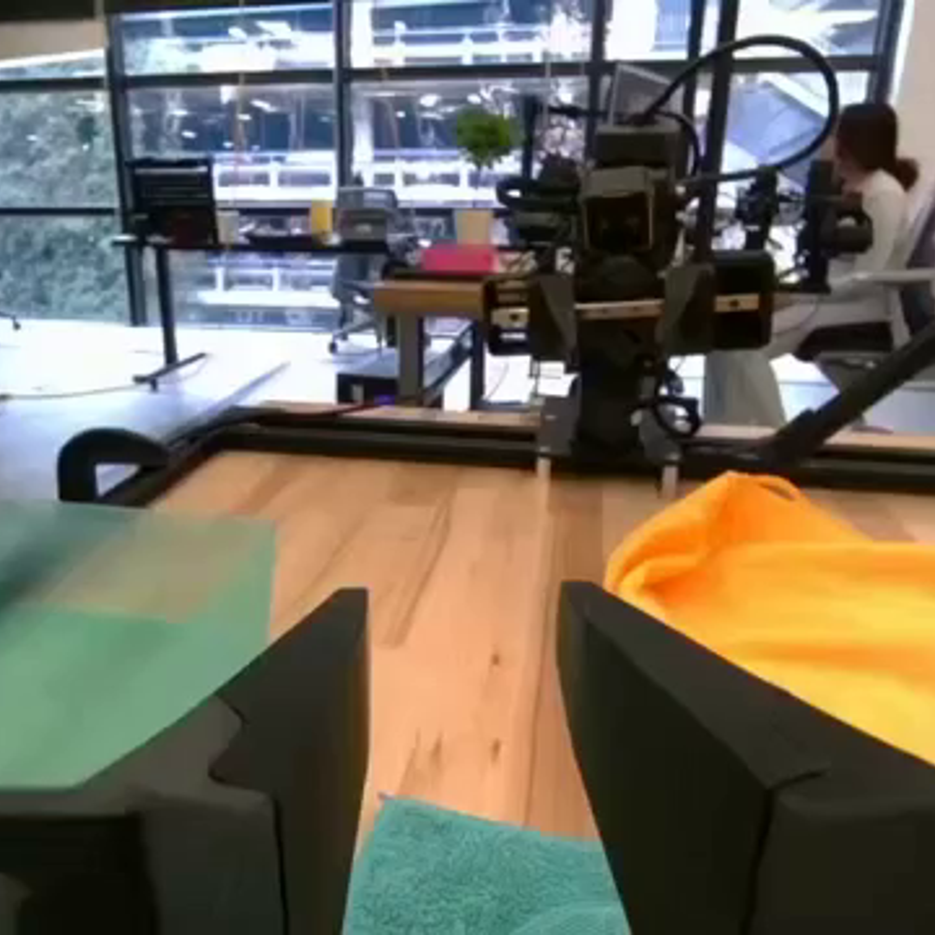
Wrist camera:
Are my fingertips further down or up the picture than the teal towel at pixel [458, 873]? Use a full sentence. The fingertips are further up in the picture.
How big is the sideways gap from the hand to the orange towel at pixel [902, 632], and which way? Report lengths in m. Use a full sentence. To line the gripper up with the orange towel at pixel [902, 632], it needs to move 0.267 m right.
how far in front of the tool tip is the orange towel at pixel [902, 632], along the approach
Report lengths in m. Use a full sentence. Along the tool axis, the orange towel at pixel [902, 632] sits beyond the tool tip by 0.295 m.
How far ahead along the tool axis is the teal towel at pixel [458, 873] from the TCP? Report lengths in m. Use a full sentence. Only counting the approach direction, the teal towel at pixel [458, 873] is forward of the fingertip plane by 0.148 m.
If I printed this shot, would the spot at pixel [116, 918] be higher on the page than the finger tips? No.
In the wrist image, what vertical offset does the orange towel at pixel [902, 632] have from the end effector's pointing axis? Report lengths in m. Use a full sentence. To line the gripper up with the orange towel at pixel [902, 632] in its own frame, it must move 0.174 m down.
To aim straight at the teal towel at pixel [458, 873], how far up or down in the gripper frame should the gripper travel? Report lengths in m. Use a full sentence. In the end effector frame, the vertical misalignment between the approach axis and the teal towel at pixel [458, 873] is 0.191 m down.
